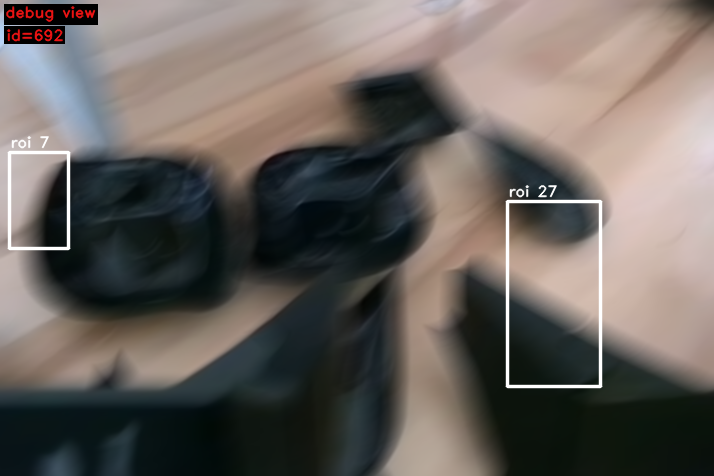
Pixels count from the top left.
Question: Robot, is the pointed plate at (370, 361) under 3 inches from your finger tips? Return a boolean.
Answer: False

